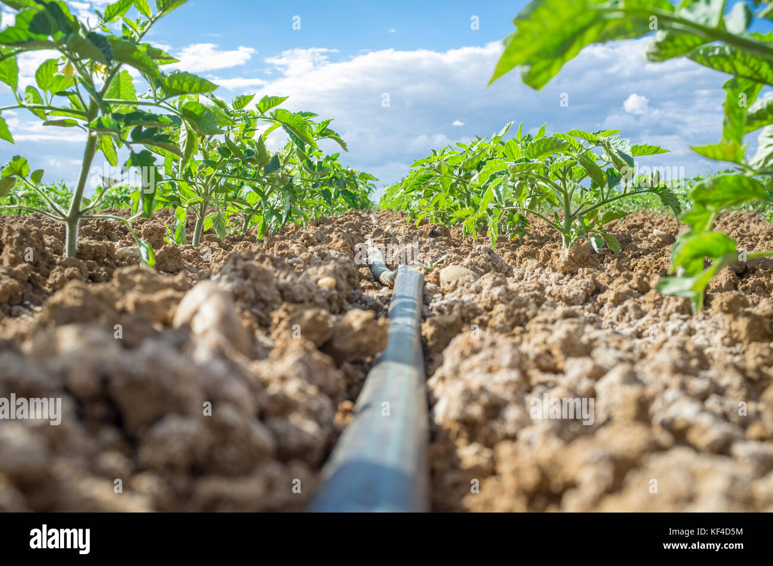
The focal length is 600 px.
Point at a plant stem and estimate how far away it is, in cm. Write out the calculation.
Pixel: (79, 195)
Endpoints: (66, 255), (96, 106)
Size in pixels = sqrt((96 - 66)^2 + (255 - 106)^2) = 152 px
Real size ≈ 20.0 cm
Distance from the camera = focal length * real size / size in pixels = 600 * 20.0 / 152 = 78.9 cm
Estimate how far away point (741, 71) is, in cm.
58.5
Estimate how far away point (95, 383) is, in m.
0.405
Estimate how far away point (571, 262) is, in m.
1.030
